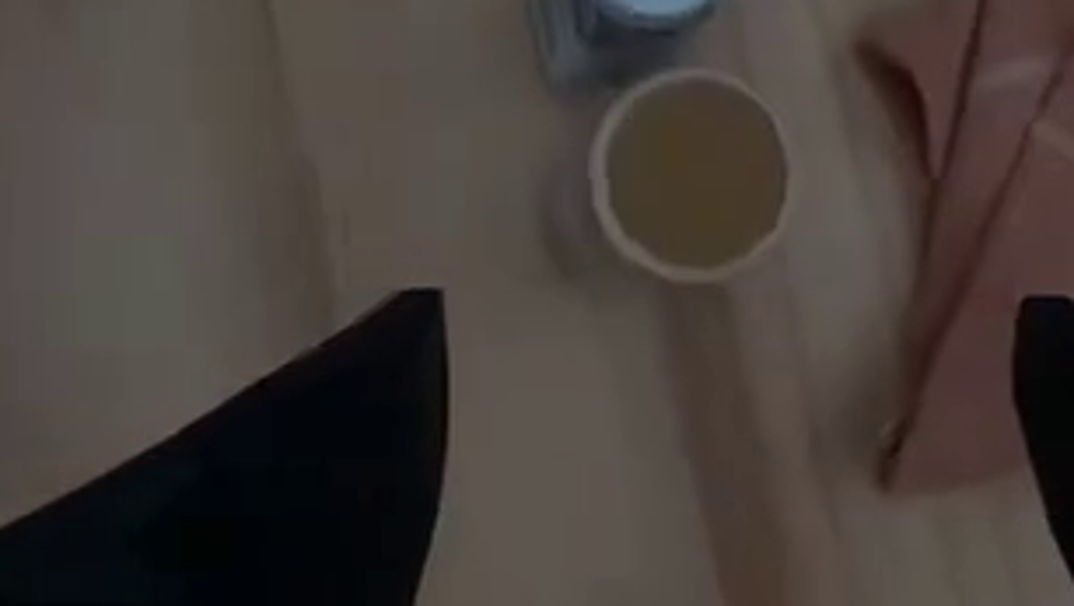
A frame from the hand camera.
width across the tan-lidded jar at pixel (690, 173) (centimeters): 6
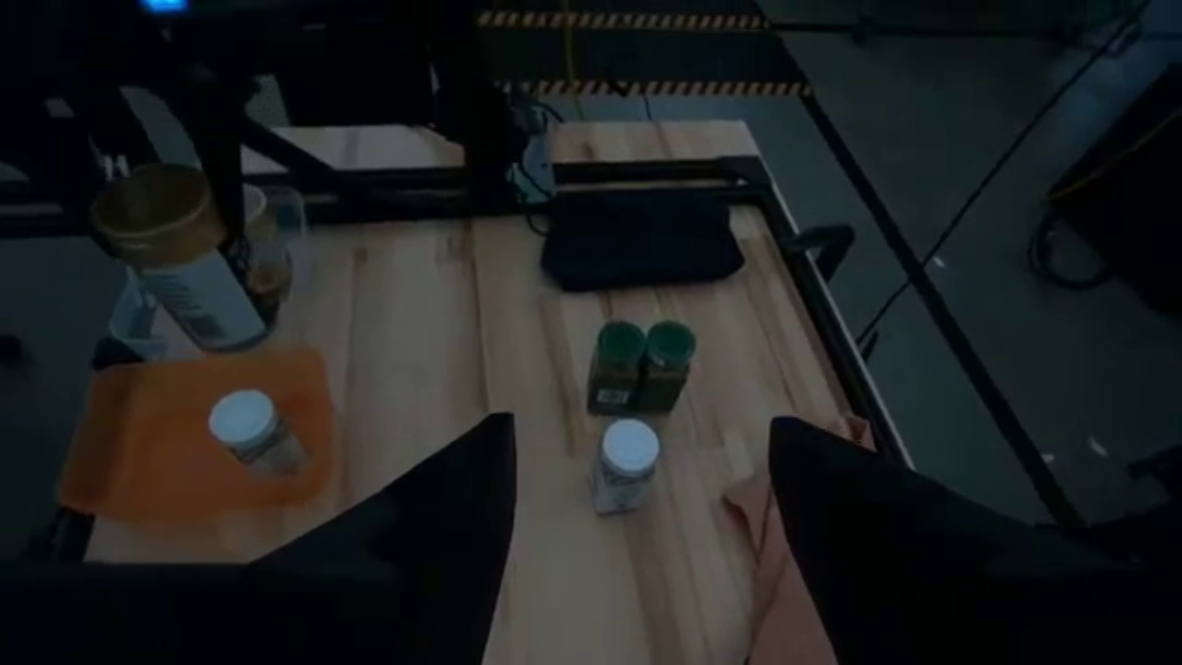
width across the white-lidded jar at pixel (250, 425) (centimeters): 4
